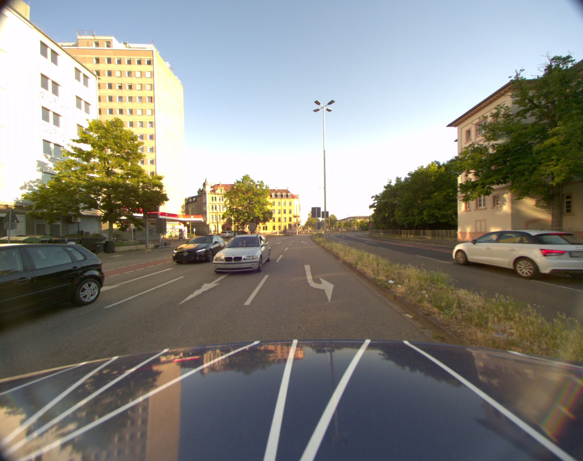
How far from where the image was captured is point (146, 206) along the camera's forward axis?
59.4 feet

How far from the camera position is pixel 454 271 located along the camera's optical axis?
788cm

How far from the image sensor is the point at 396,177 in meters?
38.6

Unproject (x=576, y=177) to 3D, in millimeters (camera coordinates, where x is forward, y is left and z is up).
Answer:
(13130, -17860, 3300)

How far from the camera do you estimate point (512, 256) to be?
641 cm

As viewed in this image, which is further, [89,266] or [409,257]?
[409,257]

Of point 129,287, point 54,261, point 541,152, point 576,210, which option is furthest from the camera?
point 576,210

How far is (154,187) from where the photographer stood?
2005 centimetres

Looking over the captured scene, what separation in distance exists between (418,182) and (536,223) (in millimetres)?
15577

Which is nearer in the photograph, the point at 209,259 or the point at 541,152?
the point at 209,259

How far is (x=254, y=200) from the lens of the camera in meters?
53.9

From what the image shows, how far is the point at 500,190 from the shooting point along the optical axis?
705 inches

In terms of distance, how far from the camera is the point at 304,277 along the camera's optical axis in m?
7.53

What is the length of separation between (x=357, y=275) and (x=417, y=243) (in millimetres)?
19906

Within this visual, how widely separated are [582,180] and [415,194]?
1788cm

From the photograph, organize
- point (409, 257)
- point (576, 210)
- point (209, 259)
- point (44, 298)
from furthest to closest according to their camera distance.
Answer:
point (576, 210) → point (409, 257) → point (209, 259) → point (44, 298)

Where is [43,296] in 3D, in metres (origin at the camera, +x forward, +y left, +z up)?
(4.01, 4.54, -1.21)

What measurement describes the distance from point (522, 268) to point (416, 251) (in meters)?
9.54

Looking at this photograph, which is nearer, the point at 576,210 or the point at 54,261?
the point at 54,261

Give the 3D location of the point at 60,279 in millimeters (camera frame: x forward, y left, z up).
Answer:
(4336, 4557, -977)

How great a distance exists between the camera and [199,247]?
11172mm

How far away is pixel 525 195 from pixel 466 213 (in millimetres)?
8118

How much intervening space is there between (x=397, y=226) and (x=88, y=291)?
45954mm
